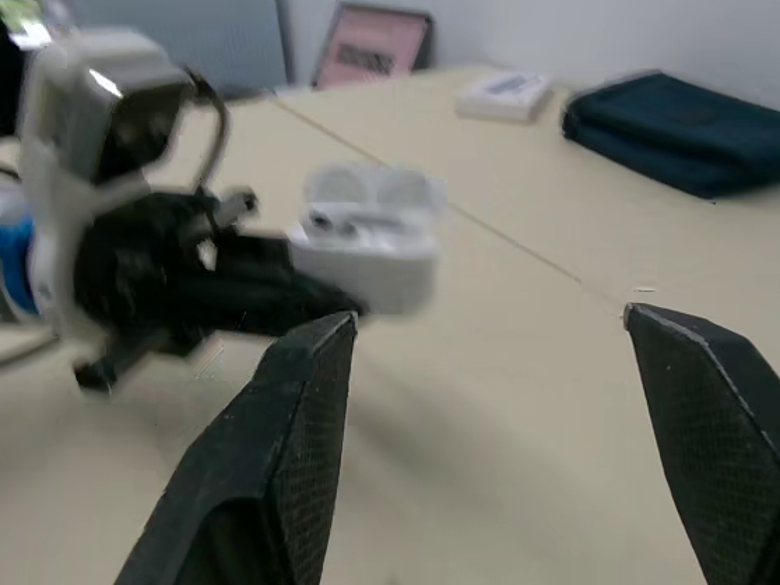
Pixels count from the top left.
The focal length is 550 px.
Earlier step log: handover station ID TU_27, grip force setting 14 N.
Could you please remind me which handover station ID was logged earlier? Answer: TU_27
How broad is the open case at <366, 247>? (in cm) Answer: 5.5 cm
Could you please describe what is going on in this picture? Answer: A robot arm on the left, with a white body and black gripper fingers, is holding a small open white case that looks like one for earbuds. Two dark, textured gripper fingers reach in from the bottom of the view. Behind them are a dark fabric pouch, a small white box and a framed pinkish panel.
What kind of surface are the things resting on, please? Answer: A pale beige tabletop
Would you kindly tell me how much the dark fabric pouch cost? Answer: I'm sorry, but the photo doesn't show what the pouch cost.
